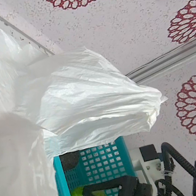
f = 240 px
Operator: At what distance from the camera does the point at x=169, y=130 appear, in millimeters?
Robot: Estimated at 867 millimeters.
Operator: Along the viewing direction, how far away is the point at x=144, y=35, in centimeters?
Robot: Estimated at 79.6 centimeters.
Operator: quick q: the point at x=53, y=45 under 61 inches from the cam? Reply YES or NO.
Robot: YES
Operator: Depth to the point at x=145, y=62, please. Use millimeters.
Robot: 919 millimeters from the camera.
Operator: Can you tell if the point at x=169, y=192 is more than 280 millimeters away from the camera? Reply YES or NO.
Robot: YES
